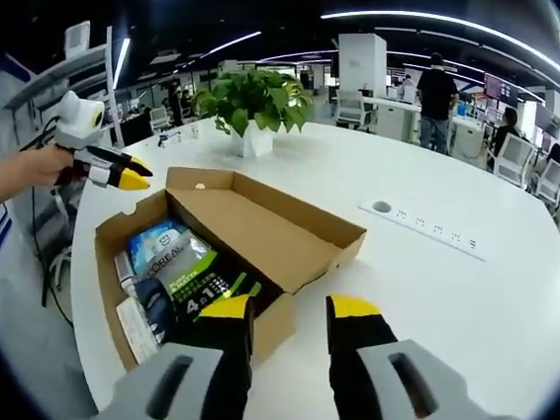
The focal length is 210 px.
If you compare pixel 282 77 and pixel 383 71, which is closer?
pixel 282 77

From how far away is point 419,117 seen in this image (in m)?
2.40

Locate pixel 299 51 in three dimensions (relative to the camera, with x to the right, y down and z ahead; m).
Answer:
(0.519, -4.682, 4.856)

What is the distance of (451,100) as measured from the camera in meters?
1.53

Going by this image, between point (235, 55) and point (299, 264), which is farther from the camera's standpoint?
point (235, 55)

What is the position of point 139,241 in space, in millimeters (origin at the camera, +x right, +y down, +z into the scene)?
(-244, 55, 298)

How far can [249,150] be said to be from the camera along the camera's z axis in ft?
2.17

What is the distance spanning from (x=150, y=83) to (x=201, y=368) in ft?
23.71

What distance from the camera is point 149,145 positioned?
3.536ft

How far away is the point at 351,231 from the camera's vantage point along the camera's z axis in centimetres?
27.6

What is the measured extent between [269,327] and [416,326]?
7.06 inches

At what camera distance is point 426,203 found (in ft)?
1.27

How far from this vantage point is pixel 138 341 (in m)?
0.13

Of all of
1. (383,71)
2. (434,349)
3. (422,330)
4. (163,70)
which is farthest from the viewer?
(163,70)

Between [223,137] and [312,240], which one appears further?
[223,137]

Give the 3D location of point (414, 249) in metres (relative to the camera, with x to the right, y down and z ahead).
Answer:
(0.218, 0.066, 0.287)

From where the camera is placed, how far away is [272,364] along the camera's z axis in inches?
6.91

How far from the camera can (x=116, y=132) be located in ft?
4.78

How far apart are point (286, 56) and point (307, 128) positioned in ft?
20.08

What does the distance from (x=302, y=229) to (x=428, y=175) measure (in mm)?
465

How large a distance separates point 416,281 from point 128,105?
7.14 metres

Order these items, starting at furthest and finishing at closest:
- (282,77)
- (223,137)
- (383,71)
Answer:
(383,71)
(223,137)
(282,77)

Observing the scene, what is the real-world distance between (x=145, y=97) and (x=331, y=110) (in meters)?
5.45
